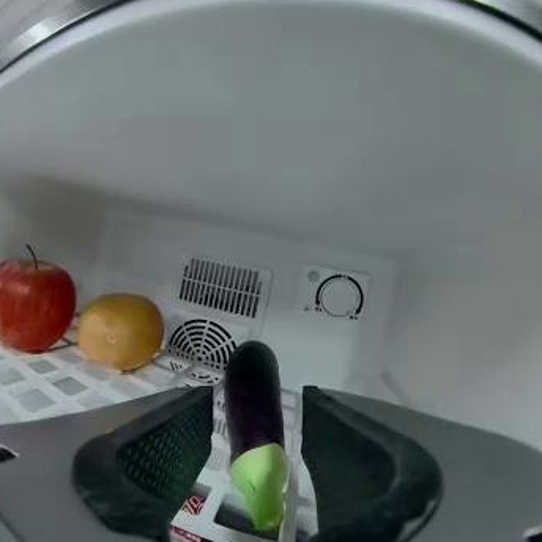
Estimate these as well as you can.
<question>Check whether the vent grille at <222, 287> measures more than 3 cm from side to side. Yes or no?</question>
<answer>Yes</answer>
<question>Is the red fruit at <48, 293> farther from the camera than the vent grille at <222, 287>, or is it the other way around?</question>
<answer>The vent grille</answer>
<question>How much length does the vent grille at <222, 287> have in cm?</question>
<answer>Roughly 8.7 cm</answer>
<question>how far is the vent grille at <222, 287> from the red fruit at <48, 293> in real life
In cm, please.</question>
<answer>Roughly 15.6 cm</answer>
